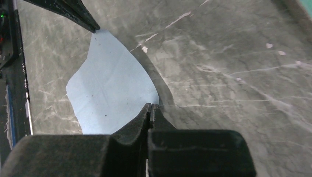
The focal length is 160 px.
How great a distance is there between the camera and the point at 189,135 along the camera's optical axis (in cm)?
3.4

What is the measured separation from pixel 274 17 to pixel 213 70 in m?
0.064

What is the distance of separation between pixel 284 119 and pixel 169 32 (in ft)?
0.431

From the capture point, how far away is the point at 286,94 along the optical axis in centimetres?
12.3

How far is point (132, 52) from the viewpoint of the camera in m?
0.195

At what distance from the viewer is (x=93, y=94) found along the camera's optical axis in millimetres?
218

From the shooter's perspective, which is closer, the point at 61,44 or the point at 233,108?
the point at 233,108

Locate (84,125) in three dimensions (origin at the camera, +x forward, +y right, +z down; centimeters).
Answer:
(22.1, -10.3, 5.2)

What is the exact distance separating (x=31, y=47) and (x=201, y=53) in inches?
13.19

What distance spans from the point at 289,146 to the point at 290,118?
21 millimetres

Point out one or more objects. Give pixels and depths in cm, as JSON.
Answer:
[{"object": "cloth", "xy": [110, 92], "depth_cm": 20.4}]

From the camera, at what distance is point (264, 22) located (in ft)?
0.440

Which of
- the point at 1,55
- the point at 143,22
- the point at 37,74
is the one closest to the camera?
the point at 143,22

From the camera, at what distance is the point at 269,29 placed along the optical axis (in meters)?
0.132

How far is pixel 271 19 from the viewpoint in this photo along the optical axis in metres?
0.132

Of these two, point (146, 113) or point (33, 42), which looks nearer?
point (146, 113)

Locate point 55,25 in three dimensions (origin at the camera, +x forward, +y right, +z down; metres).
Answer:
(0.279, -0.182, -0.109)

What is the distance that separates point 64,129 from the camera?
24.2 cm
